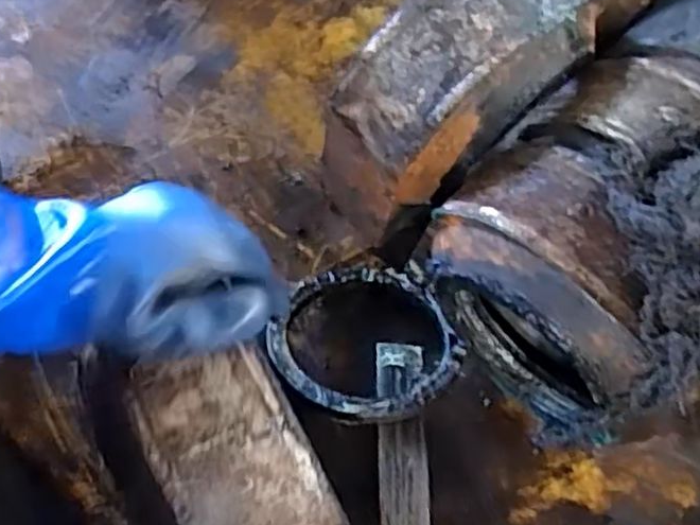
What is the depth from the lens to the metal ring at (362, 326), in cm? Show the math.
Edges: (263, 343), (462, 343)
Actual span across the view ~ 16.5 cm
Apparent span = 462 - 263 = 199 px
Focal length ~ 750 px
Depth = focal length * actual span / apparent span = 750 * 16.5 / 199 = 62.2 cm
